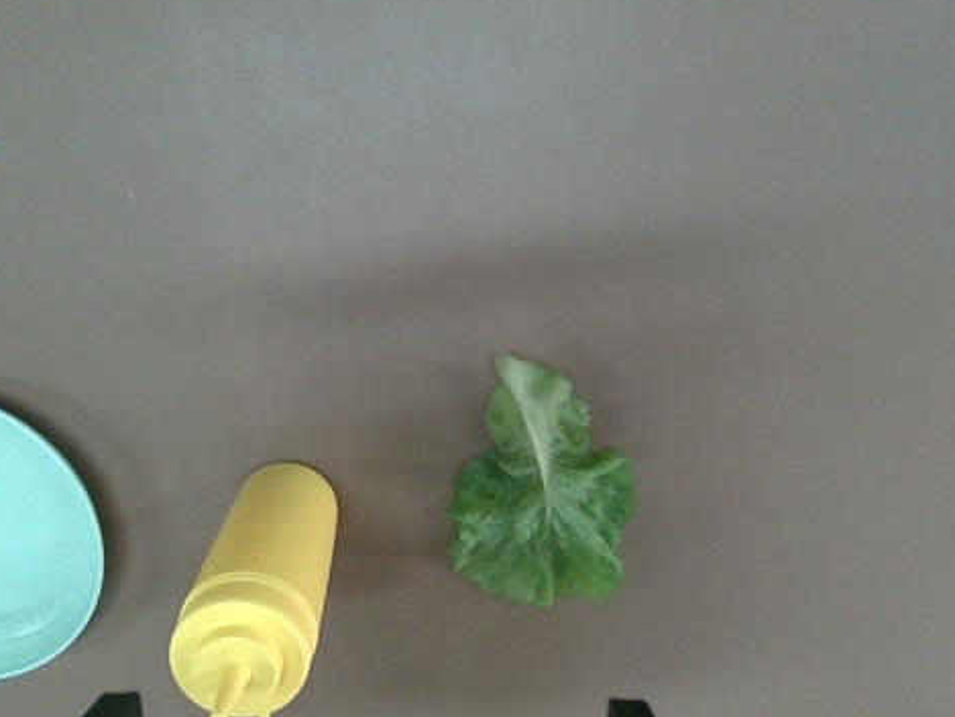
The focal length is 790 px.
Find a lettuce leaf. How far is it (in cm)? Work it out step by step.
Position in the image: (540, 508)
Opposite edges: (467, 465), (630, 516)
Apparent size = √((630 − 467)² + (516 − 465)²) = 171 px
Real size ≈ 11.0 cm
Depth = focal length × real size / apparent size = 790 × 11.0 / 171 = 50.8 cm
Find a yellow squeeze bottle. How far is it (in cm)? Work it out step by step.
Position in the image: (247, 634)
Opposite edges: (171, 666), (300, 686)
Apparent size = √((300 − 171)² + (686 − 666)²) = 131 px
Real size ≈ 5.6 cm
Depth = focal length × real size / apparent size = 790 × 5.6 / 131 = 33.8 cm
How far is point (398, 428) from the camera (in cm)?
48.4
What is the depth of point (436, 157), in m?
0.432
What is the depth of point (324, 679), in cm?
54.3
